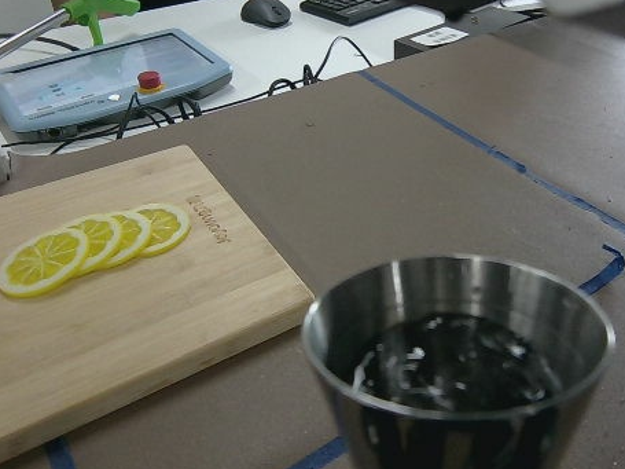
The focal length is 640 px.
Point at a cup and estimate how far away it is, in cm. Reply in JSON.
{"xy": [458, 365], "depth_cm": 12.5}
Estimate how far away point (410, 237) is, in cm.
48.4
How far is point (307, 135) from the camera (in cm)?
61.6
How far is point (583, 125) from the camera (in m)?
0.634
